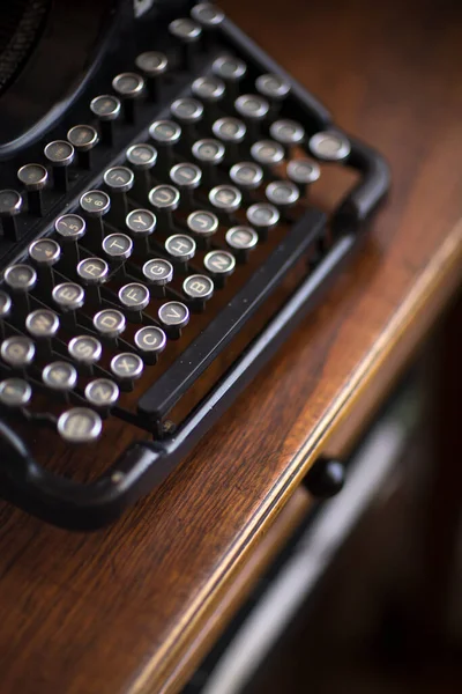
**Question:** Can you tell how far the space bar at pixel 230,318 is from the camera? I need it in mm. Number only.
**Answer:** 738

**Question:** Estimate the physical length of the space bar at pixel 230,318 from the picture. I need it in mm. Number only.
**Answer:** 132

